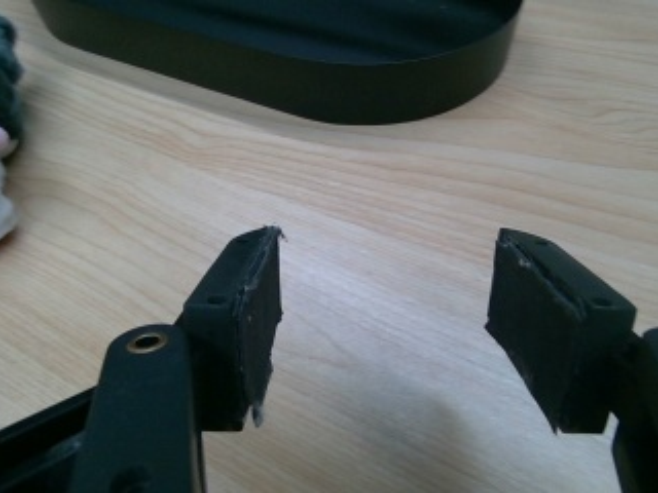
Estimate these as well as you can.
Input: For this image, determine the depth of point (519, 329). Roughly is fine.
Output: The distance from the camera to point (519, 329) is 3 inches.
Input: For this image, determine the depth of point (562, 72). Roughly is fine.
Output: The distance from the camera to point (562, 72) is 8 inches.
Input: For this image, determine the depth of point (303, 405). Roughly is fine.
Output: The distance from the camera to point (303, 405) is 5 inches.
